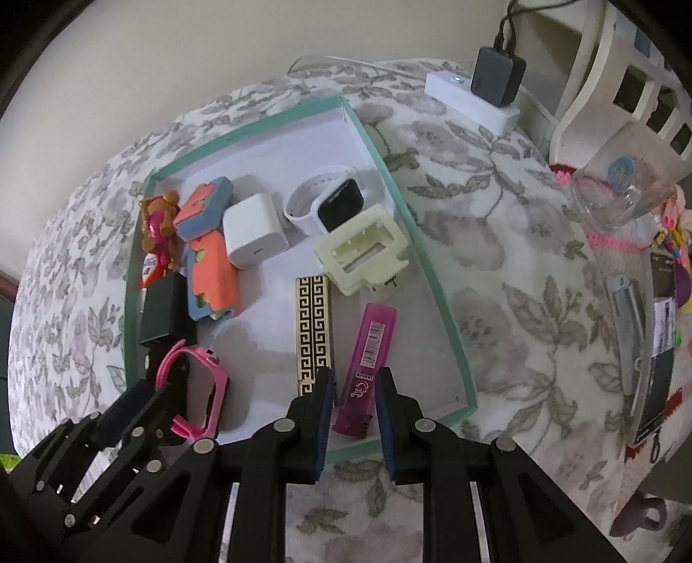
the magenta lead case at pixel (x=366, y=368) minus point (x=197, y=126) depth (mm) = -130
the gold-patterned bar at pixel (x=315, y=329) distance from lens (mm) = 153
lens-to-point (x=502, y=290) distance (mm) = 166
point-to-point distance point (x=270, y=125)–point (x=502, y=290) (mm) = 263
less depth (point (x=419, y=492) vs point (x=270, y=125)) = point (x=419, y=492)
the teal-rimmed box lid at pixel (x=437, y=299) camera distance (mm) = 147
